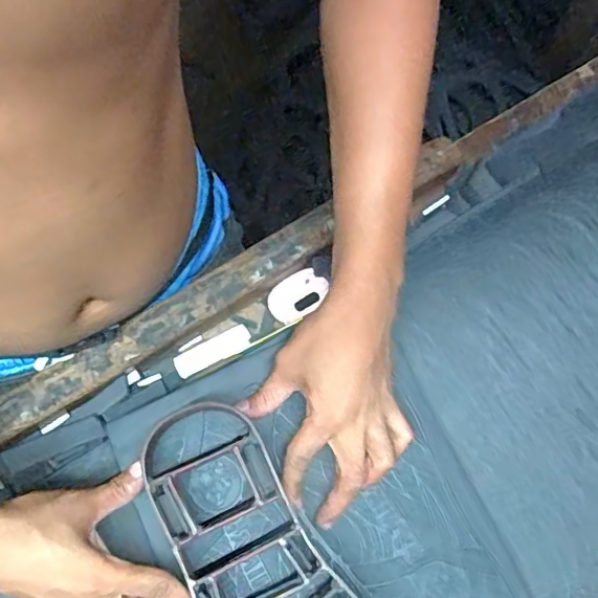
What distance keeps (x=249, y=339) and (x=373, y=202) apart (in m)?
0.19

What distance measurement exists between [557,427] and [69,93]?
0.42 m

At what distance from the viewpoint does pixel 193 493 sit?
431 mm

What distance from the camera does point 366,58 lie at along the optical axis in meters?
0.40

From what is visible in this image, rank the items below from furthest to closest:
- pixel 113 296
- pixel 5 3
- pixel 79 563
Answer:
1. pixel 113 296
2. pixel 79 563
3. pixel 5 3

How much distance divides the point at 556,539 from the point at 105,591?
1.103 feet

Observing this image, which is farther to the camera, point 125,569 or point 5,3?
point 125,569

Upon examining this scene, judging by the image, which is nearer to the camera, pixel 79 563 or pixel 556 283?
pixel 79 563

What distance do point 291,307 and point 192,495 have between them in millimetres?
195

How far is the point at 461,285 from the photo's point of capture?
1.639ft

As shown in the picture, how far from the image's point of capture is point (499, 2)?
1.32m

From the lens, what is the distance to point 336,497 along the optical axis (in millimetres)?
410

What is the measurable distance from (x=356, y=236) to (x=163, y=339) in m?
0.20

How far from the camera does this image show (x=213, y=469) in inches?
17.20

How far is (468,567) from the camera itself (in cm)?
41.9

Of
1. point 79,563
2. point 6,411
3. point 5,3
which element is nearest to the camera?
point 5,3

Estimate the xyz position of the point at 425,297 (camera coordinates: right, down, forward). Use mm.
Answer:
(106, 1, 494)

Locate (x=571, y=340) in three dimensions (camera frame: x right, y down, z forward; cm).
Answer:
(22.7, 3.7, 49.3)

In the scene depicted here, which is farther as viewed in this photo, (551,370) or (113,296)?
(551,370)

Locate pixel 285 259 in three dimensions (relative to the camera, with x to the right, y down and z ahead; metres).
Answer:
(-0.013, -0.034, 0.530)

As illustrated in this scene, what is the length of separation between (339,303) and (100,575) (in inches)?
9.67

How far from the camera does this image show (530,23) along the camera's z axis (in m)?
1.27

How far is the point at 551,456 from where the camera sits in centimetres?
46.3
